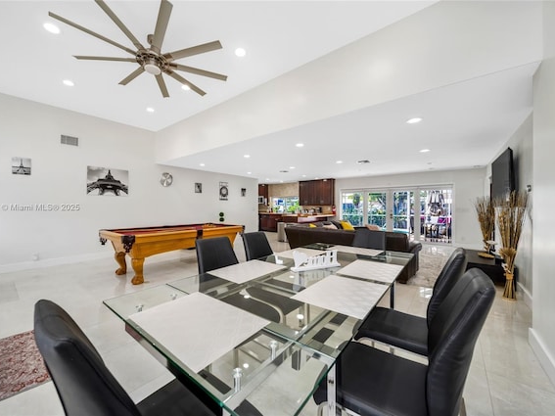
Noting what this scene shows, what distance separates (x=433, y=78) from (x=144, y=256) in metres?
4.42

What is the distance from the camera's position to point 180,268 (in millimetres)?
4548

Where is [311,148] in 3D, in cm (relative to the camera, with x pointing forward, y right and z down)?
(456, 65, -116)

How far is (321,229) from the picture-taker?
4.91m

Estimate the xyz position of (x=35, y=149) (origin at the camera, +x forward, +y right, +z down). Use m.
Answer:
(4.26, -4.68, -1.13)

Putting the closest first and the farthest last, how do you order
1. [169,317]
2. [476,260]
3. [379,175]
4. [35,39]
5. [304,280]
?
[169,317]
[304,280]
[35,39]
[476,260]
[379,175]

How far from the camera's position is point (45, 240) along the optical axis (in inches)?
173

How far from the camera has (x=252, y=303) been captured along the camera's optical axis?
1.40m

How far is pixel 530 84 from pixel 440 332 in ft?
8.79

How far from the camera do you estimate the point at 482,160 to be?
576 centimetres

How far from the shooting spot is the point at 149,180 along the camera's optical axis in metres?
6.01

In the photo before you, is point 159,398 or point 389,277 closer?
point 159,398

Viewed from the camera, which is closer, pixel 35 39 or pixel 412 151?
pixel 35 39

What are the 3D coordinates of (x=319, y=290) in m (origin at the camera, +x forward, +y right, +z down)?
(1.57, 0.28, 0.55)

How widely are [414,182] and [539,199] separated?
21.0 feet

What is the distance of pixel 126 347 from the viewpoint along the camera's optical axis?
6.62ft

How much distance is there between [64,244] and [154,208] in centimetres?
200

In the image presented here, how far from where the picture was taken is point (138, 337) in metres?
1.04

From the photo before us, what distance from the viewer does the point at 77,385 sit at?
55 centimetres

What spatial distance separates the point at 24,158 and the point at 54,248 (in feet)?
5.91

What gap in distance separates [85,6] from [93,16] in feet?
0.35

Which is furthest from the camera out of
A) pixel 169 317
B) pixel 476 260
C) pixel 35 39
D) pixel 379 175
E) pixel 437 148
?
pixel 379 175

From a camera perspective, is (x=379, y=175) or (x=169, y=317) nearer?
(x=169, y=317)
